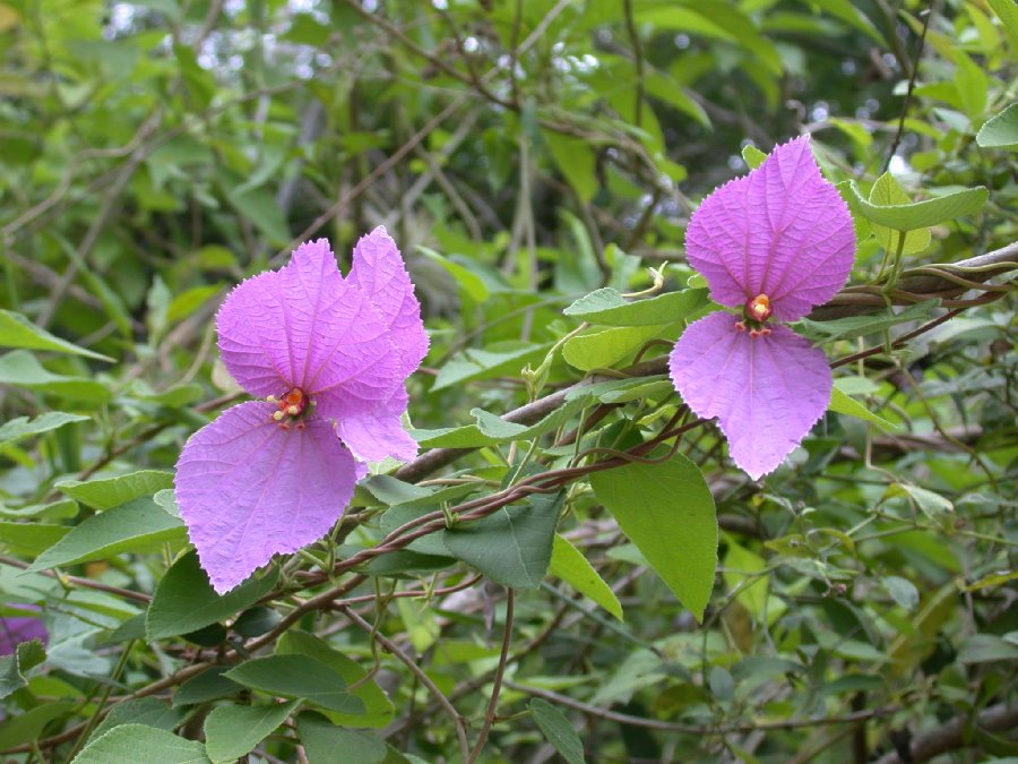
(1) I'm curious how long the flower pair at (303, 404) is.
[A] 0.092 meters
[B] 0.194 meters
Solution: [A]
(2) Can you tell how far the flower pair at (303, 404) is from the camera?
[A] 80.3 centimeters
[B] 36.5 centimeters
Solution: [B]
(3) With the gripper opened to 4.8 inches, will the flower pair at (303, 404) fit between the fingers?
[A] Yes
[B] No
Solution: [A]
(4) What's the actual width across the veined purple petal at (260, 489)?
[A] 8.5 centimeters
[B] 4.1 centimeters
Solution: [B]
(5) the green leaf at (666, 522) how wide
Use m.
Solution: 0.023 meters
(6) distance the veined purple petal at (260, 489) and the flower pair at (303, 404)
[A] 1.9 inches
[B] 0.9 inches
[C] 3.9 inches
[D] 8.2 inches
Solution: [B]
